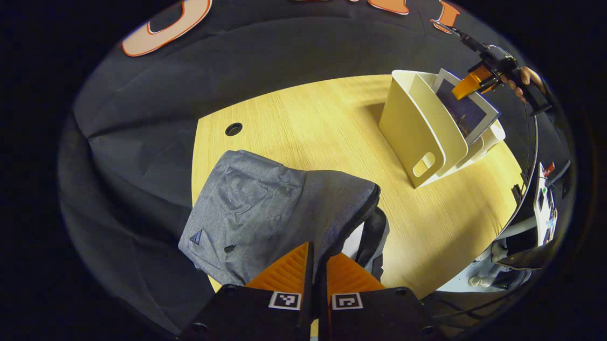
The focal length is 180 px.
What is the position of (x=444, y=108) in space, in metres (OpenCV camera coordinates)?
(0.295, -0.158, 0.253)

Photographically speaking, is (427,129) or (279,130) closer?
(427,129)

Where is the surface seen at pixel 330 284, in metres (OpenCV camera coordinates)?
(0.014, 0.074, 0.078)

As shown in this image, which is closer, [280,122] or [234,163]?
[234,163]

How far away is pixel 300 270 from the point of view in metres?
0.094

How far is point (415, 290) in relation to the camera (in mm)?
223

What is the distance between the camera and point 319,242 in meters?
0.126

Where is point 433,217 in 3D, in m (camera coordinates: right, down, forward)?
(0.300, 0.121, 0.301)

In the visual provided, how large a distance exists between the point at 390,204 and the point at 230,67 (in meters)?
0.588

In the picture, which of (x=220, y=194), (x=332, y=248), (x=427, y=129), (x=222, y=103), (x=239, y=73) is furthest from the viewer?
(x=222, y=103)

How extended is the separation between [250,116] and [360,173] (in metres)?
0.381

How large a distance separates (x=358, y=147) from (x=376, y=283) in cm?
37.5

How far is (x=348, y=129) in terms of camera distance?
0.441 metres

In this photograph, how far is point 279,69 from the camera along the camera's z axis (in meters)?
0.453

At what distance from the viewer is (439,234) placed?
279 mm

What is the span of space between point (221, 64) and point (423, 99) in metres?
0.539

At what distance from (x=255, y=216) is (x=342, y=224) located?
0.757 feet

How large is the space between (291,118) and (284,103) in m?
0.087

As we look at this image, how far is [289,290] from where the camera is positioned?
2.82 inches

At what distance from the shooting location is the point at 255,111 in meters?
0.513

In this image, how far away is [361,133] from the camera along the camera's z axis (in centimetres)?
43.0

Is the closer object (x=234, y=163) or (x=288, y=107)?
(x=234, y=163)

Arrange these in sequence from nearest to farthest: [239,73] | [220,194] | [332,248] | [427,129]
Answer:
1. [332,248]
2. [427,129]
3. [220,194]
4. [239,73]
